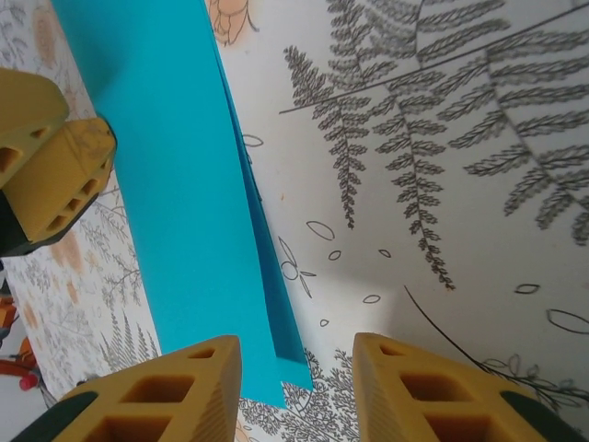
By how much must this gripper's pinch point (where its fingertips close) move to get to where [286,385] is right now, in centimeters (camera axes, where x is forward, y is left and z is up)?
(4.2, 0.4, -2.8)

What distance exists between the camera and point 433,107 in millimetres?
74

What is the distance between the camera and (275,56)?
9.7cm

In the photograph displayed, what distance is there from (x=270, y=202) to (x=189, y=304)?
79mm

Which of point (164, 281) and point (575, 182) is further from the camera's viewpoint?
point (164, 281)

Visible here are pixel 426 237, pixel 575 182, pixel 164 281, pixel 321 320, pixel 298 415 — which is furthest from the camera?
pixel 164 281

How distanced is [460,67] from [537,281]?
44 mm

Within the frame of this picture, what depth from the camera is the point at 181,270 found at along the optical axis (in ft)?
0.530

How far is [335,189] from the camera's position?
96 mm

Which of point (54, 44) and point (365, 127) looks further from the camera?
point (54, 44)

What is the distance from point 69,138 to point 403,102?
0.157m

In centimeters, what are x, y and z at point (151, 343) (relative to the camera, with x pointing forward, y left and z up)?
(21.3, 8.5, -7.3)

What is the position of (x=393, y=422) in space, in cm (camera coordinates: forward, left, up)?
(6.0, -1.6, -3.4)

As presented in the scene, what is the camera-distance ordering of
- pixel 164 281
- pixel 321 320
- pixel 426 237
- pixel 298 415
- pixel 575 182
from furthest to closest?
pixel 164 281 → pixel 298 415 → pixel 321 320 → pixel 426 237 → pixel 575 182

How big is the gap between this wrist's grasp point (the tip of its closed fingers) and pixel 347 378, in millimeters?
29

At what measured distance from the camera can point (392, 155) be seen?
0.272ft

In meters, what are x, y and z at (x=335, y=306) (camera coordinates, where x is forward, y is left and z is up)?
(0.108, -0.012, -0.025)

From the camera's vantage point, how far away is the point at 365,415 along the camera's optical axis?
0.267 ft

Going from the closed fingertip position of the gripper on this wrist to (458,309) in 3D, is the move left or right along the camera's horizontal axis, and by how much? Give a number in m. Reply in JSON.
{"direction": "right", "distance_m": 0.037}

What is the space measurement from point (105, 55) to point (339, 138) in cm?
12.5

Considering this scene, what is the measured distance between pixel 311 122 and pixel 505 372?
74 mm

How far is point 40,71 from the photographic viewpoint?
0.213 m

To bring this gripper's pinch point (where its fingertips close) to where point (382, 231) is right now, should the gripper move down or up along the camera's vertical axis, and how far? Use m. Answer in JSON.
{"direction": "up", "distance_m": 0.031}

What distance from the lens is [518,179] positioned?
0.068 metres

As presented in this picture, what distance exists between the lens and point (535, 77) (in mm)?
62

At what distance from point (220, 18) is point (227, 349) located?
0.302 feet
